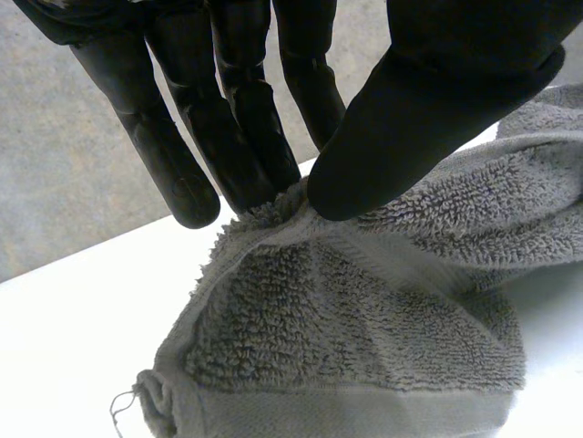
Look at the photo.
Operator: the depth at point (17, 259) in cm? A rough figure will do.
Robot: 61
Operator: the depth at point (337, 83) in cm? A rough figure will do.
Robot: 76
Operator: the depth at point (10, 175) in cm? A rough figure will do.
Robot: 58
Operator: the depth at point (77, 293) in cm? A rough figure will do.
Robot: 51
